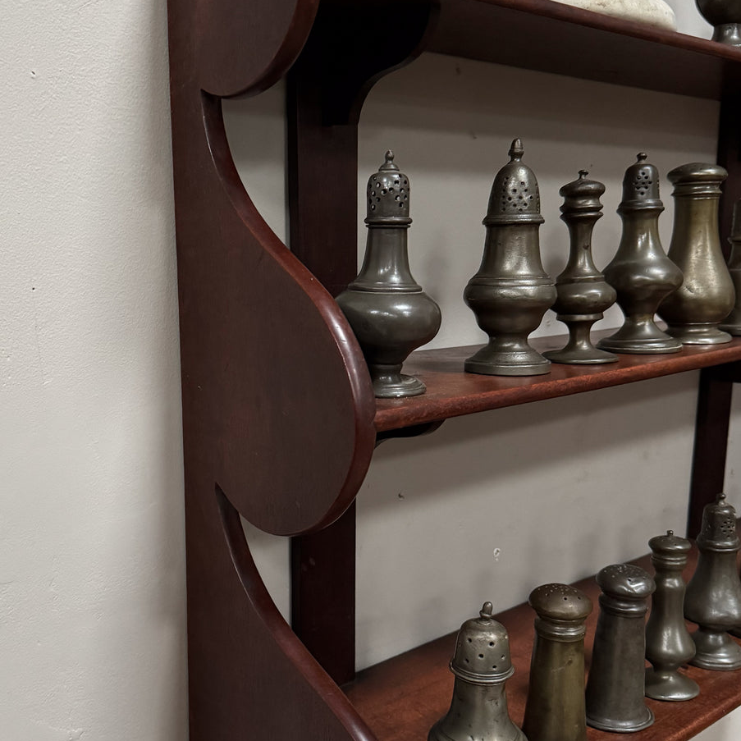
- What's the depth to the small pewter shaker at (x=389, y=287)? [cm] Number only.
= 71
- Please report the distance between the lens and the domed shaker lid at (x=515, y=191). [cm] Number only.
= 77
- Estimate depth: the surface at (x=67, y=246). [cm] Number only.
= 70
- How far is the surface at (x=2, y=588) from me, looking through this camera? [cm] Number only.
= 71
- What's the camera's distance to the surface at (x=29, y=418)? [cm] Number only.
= 70
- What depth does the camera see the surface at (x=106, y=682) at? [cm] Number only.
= 75
